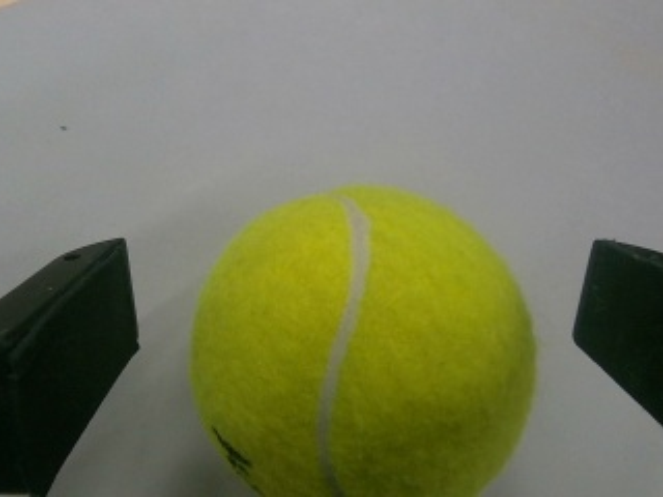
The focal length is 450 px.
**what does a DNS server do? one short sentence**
It translates domain names into IP addresses.

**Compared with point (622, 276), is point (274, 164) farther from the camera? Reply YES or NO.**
YES

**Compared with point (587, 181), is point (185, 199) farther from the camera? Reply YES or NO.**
NO

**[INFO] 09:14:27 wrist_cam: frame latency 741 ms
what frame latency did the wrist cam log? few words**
741 ms

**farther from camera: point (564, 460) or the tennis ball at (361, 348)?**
Point (564, 460)

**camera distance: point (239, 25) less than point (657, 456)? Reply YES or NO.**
NO

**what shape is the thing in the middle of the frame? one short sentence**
It's round, like a sphere.

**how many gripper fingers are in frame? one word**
Two

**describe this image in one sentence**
A yellow-green tennis ball with a pale seam sits on a plain grey surface between two dark gripper fingers.

